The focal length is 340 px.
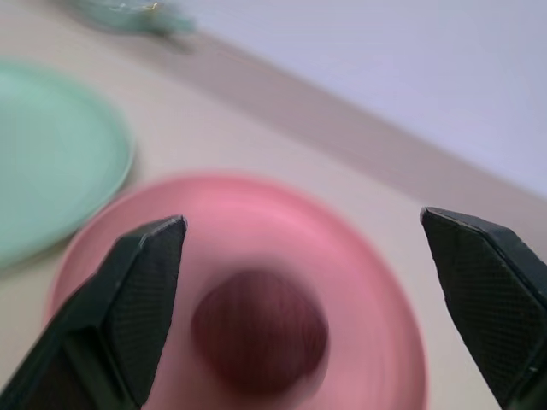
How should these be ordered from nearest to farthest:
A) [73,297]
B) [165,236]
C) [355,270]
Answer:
[73,297], [165,236], [355,270]

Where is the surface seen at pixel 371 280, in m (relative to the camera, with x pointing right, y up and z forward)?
(0.069, -0.052, 0.229)

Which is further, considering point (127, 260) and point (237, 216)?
point (237, 216)

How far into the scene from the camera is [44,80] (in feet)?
0.856

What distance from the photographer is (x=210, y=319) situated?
0.543 feet

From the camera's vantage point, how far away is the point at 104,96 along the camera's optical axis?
0.991 ft

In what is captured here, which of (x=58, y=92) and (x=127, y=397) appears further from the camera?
(x=58, y=92)

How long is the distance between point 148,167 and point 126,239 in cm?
18.6

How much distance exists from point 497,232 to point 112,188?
20.1 centimetres

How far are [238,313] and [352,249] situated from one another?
0.350 feet

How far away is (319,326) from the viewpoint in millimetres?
192

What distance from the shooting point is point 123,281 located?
63mm

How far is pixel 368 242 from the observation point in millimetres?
246

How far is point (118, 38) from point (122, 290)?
443 mm

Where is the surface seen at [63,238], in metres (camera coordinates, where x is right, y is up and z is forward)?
(-0.109, -0.018, 0.178)

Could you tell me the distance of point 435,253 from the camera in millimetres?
94

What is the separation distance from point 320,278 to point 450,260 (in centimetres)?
14.1

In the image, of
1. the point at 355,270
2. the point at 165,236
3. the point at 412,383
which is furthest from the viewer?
the point at 355,270

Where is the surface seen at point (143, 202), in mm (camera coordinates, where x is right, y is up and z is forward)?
(-77, 1, 207)

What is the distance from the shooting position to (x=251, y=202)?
252 mm

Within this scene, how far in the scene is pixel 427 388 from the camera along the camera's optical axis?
0.176m

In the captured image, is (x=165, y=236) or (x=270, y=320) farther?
(x=270, y=320)
